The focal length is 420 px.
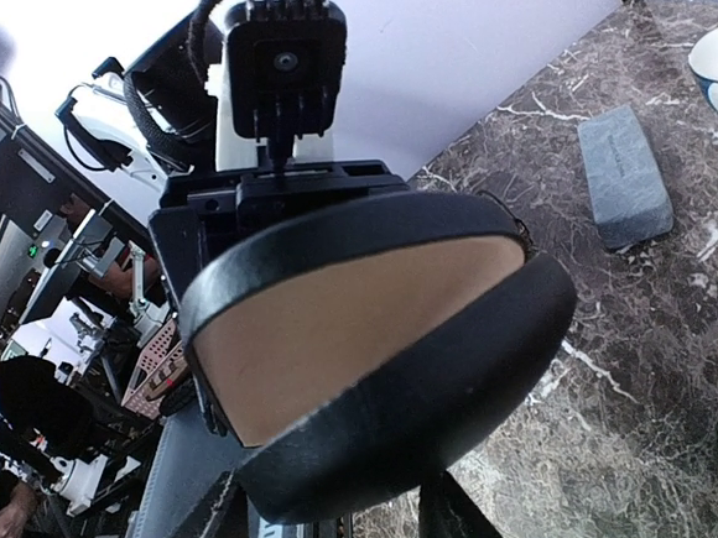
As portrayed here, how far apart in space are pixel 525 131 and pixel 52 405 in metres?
2.86

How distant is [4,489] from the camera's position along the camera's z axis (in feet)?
1.95

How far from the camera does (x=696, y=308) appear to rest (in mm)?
224

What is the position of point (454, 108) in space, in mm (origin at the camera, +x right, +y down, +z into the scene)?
(167, -277, 686)

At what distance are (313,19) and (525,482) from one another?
28.1 centimetres

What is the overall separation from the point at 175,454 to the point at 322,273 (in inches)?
29.13

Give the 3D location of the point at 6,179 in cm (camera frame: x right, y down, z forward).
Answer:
(-78.2, -20.5, 70.6)

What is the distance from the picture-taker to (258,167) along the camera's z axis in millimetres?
174

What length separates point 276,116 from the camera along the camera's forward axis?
0.13 m

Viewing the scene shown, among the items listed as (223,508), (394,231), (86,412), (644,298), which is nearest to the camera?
(394,231)

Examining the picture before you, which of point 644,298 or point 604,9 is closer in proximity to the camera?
point 644,298

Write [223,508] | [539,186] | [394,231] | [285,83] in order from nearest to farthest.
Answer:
1. [394,231]
2. [223,508]
3. [285,83]
4. [539,186]

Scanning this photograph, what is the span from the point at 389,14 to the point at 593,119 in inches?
15.58

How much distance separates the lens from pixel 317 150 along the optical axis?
178mm

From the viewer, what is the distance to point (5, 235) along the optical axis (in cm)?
374.7

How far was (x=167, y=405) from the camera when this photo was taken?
0.73m

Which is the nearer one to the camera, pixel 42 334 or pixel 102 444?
pixel 102 444

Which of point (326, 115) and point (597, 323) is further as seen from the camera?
point (597, 323)

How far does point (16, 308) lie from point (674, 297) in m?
6.06

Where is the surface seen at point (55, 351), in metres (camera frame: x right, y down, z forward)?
(-2.310, 0.631, 2.620)

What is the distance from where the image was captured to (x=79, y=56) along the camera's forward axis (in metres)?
0.57

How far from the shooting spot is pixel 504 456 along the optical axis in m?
0.27

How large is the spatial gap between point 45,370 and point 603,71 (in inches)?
122.29
